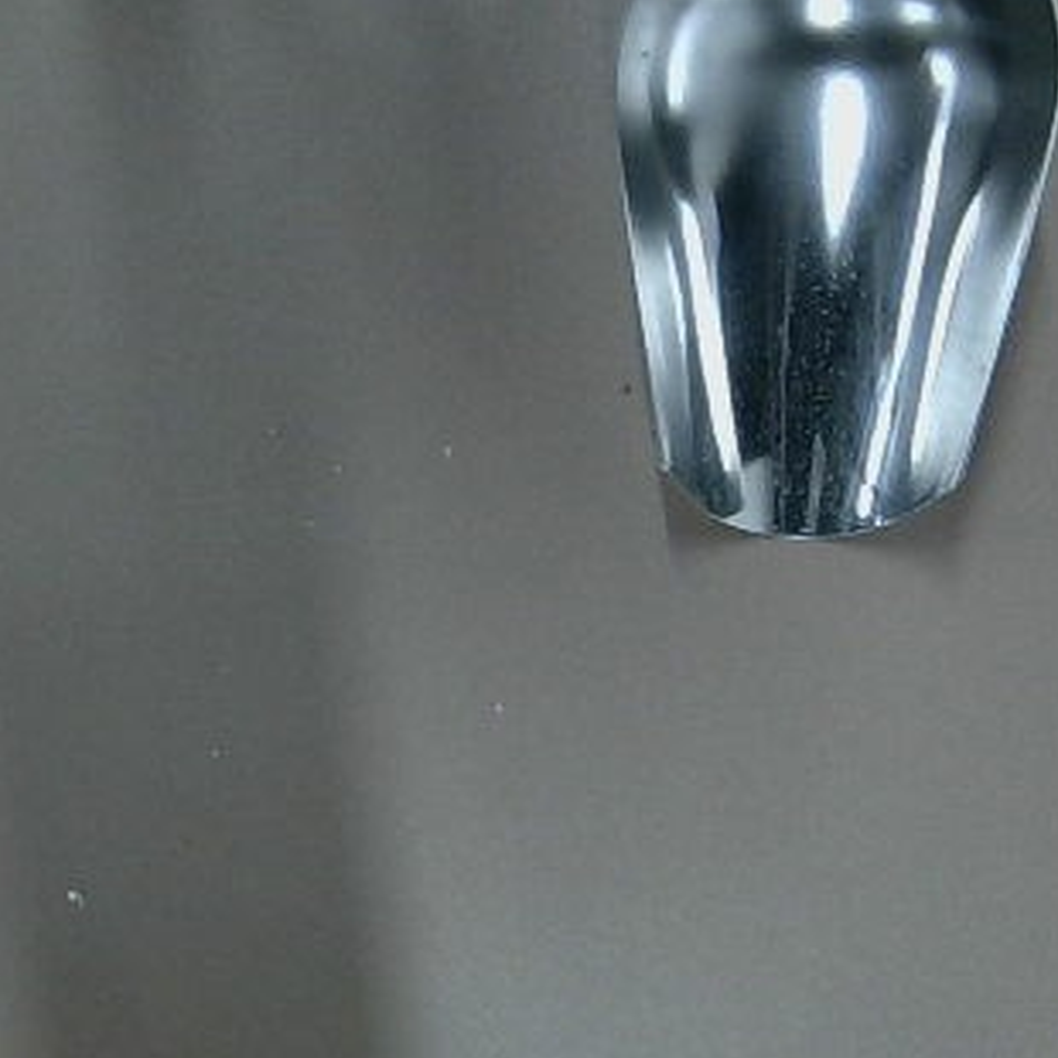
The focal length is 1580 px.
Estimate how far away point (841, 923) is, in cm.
38.0
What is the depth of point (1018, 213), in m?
0.353
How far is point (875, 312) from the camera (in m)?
0.360
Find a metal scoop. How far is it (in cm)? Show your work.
Position in the image: (844, 25)
Edges: (626, 184), (1039, 184)
Apparent span = 1039 - 626 = 413 px
Real span ≈ 9.2 cm
Distance from the camera = focal length · real span / apparent span = 1580 · 9.2 / 413 = 35.2 cm
